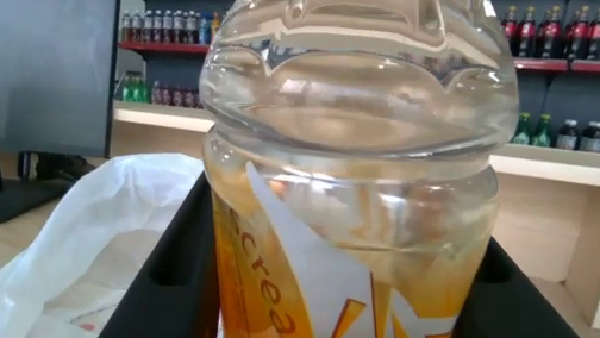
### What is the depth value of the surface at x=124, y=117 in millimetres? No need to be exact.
around 621 millimetres

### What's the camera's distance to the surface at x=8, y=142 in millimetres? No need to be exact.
around 621 millimetres

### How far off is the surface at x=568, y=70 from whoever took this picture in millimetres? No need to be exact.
around 1589 millimetres

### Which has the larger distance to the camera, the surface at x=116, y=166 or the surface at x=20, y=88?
the surface at x=20, y=88

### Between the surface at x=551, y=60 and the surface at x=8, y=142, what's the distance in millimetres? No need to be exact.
around 1795 millimetres

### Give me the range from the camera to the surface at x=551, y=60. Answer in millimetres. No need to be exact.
around 1577 millimetres

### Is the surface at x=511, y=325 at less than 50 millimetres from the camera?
nope

